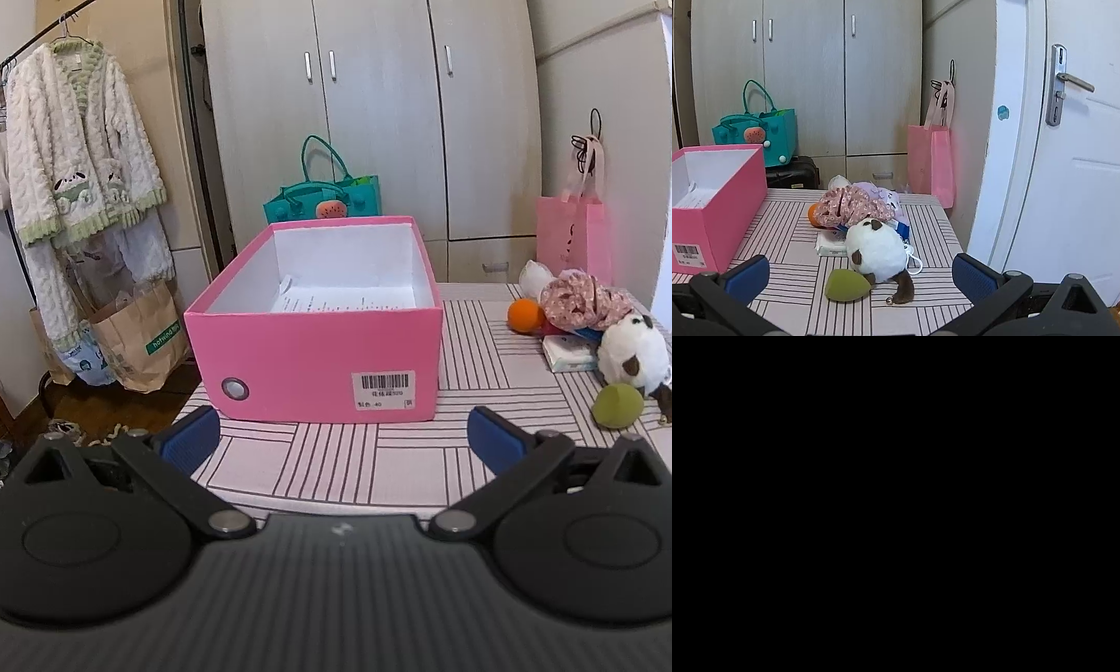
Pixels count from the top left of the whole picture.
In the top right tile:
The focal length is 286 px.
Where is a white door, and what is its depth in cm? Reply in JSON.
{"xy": [1091, 120], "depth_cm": 60.5}
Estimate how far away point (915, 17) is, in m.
1.08
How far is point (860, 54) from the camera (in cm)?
113.6
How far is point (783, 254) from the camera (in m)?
0.41
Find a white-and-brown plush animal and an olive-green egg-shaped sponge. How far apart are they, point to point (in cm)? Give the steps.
White-and-brown plush animal: pixel (876, 254), depth ≈ 33.6 cm
Olive-green egg-shaped sponge: pixel (844, 285), depth ≈ 32.7 cm
Offset across the image ≈ 5.2 cm
Depth offset = 33.6 - 32.7 = 0.9 cm
Total distance = √(offset across the image² + depth offset²) = √(5.2² + 0.9²) = 5.3 cm
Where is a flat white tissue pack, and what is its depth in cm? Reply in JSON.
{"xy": [829, 245], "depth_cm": 40.8}
